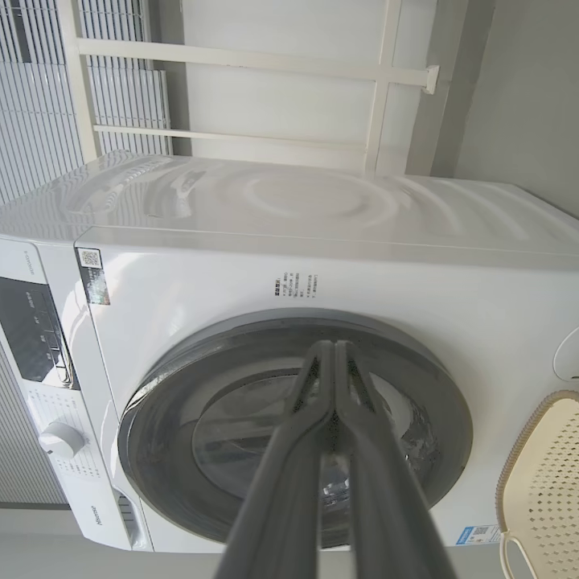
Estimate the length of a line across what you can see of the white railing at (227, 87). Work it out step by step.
Physical size ≈ 91.8 cm
Edges: (70, 87), (434, 87)
Size in the image = 434 - 70 = 364 px
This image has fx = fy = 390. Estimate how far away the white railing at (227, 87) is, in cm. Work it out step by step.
Distance = focal length * physical size / size in the image = 390 * 91.8 / 364 = 98.4 cm
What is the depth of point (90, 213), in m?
0.443
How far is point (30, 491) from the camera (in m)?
1.717
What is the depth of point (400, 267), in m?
0.406
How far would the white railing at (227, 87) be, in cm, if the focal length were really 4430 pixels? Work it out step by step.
Distance = focal length * physical size / size in the image = 4430 * 91.8 / 364 = 1117.2 cm
